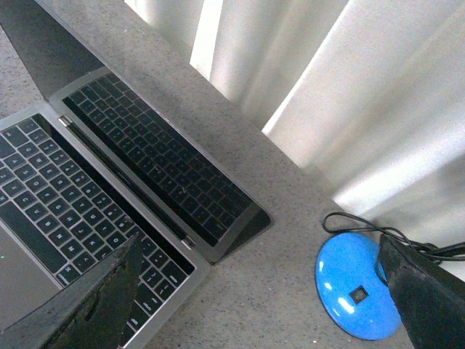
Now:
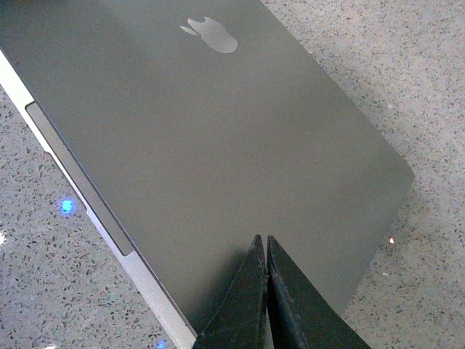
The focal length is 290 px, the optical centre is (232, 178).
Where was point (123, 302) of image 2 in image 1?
out of view
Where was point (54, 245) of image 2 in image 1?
out of view
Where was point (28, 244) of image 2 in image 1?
out of view
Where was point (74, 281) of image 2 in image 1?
out of view
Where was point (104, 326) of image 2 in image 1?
out of view
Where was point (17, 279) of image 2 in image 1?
out of view
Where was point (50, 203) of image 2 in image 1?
out of view
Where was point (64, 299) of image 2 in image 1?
out of view
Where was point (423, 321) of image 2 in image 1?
out of view
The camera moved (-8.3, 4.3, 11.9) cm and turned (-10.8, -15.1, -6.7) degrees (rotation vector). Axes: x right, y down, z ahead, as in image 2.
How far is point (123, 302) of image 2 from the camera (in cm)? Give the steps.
Match in image 1: out of view, so can't triangulate
Depth by eye ≈ 19.0 cm
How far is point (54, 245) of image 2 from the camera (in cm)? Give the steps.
Match in image 1: out of view, so can't triangulate
Depth by eye ≈ 19.5 cm
